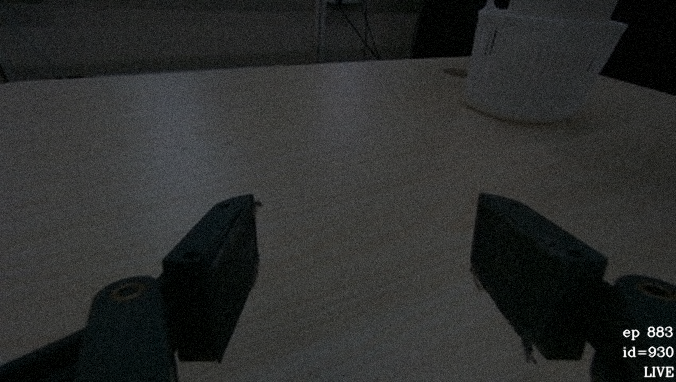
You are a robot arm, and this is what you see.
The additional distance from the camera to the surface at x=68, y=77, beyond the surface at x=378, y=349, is 111.5 cm.
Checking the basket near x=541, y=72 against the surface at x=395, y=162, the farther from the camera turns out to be the basket near x=541, y=72.
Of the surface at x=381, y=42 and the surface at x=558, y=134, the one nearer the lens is the surface at x=558, y=134.
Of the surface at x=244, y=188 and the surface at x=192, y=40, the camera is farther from the surface at x=192, y=40.
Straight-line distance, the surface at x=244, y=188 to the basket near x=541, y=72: 30.3 cm.
